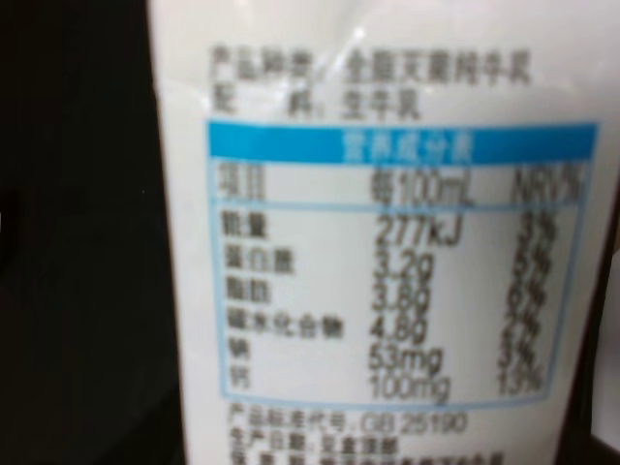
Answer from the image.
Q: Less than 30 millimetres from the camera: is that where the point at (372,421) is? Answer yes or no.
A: No
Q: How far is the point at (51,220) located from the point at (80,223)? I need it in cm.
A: 2 centimetres
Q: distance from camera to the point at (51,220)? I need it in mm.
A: 386 millimetres
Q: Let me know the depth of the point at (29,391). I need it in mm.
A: 376 millimetres
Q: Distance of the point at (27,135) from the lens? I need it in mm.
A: 356 millimetres
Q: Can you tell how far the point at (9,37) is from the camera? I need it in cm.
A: 33 centimetres
